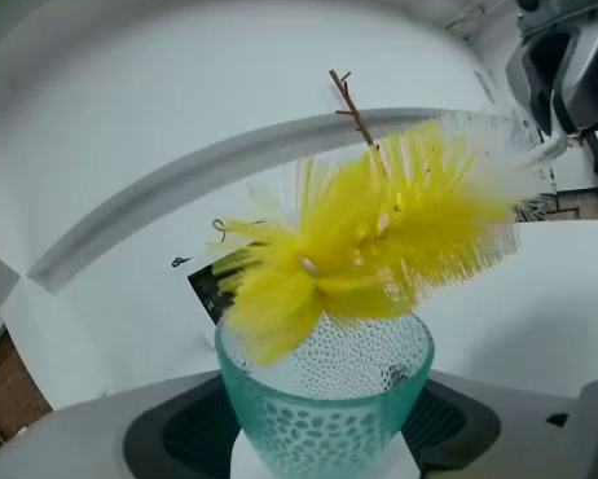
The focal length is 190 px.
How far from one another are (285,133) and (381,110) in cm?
66.1

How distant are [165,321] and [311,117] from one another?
1.283 metres

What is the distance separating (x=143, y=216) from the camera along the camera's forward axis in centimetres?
87.2

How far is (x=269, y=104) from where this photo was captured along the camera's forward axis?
926 millimetres

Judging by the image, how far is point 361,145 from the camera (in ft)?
3.941

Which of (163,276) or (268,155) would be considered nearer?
(163,276)

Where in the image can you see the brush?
[383, 223]

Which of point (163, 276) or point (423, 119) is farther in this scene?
point (423, 119)

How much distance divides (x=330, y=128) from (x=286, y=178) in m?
0.447

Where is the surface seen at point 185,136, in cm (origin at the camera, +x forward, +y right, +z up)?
(81.7, -51.7, 48.2)

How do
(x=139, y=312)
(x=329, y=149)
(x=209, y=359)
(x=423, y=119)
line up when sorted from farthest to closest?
(x=423, y=119) > (x=329, y=149) > (x=139, y=312) > (x=209, y=359)

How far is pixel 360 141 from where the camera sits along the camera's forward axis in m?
1.203

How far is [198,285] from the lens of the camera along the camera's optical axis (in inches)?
18.76

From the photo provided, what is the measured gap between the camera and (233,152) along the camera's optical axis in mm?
993

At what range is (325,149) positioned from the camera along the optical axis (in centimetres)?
113.3

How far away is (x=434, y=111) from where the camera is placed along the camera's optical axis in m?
1.317

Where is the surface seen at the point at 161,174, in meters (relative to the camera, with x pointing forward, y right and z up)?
(0.822, -0.636, 0.319)

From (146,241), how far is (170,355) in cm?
59.4
